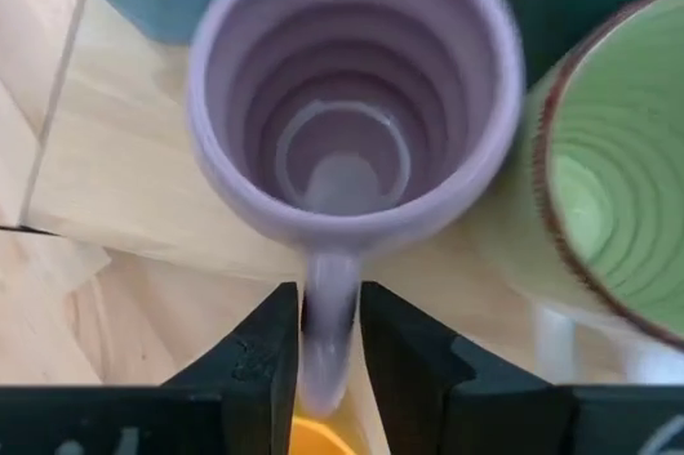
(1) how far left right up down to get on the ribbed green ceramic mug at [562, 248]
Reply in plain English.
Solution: 5 cm right and 2 cm up to line up with the ribbed green ceramic mug at [562, 248].
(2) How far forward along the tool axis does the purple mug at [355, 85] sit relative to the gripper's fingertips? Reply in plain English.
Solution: 5 cm ahead.
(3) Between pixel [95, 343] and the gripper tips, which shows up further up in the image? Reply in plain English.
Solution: The gripper tips are further up in the image.
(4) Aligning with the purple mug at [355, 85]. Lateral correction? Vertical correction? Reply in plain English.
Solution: 1 cm right and 5 cm up in the end effector's frame.
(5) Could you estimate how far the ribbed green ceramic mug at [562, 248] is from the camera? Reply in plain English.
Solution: Estimated at 10 cm.
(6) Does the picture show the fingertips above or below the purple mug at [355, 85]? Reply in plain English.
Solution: In the picture, the fingertips are below the purple mug at [355, 85].
